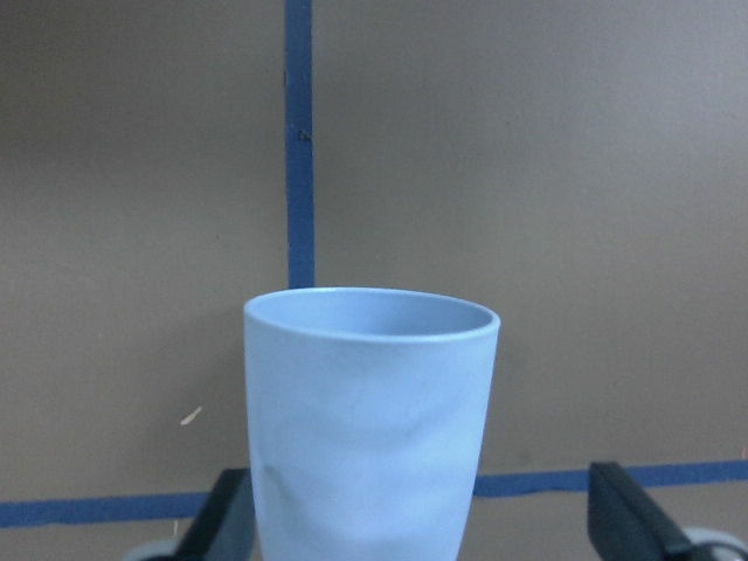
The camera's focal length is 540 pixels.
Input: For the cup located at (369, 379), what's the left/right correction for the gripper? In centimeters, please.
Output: 1.4 centimetres left
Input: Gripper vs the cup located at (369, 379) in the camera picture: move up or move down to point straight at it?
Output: up
